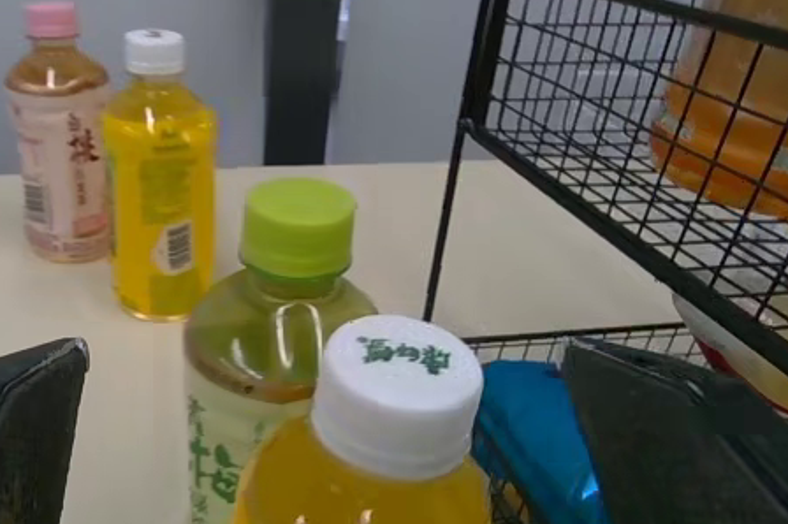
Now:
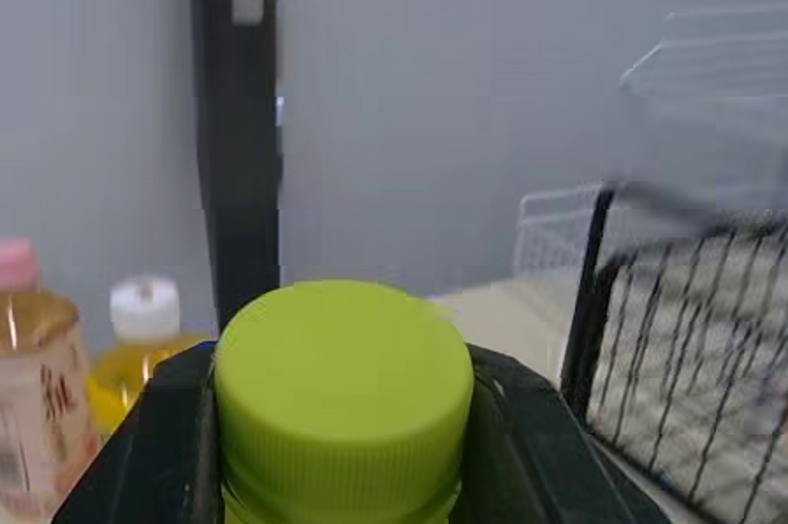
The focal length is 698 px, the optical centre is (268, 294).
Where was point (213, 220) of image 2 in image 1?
[271, 60]
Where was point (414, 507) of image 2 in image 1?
on the gripper
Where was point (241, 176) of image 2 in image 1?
[303, 18]
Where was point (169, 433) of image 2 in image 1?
on the gripper
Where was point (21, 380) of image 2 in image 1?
[52, 118]
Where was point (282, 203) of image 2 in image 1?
[342, 54]
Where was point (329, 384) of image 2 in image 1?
moved
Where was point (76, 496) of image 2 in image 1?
on the gripper
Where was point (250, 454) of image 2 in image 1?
on the gripper
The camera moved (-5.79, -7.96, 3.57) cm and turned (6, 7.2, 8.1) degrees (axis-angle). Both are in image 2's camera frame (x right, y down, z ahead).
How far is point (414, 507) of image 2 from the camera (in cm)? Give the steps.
In image 1: it moves with the camera, so can't triangulate
Depth ≈ 7.7 cm
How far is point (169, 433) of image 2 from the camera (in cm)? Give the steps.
In image 1: it moves with the camera, so can't triangulate
Depth ≈ 7.1 cm
